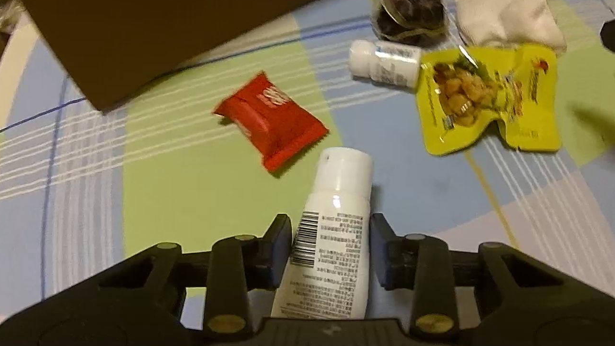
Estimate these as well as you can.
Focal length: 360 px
[request] If someone pokes the right side of the yellow snack pouch from the camera's perspective, does it slide closer or farther with respect to the small white bottle at (384,62)?
[reply] Closer.
[request] If each half of the frame held a separate inventory, which half's inventory, right or left, would be missing the yellow snack pouch?
[reply] Left.
[request] Would the left-right distance between the red packet at (275,124) and the small white bottle at (384,62) start shrinking if the red packet at (275,124) rolled toward the left of the picture?
[reply] No.
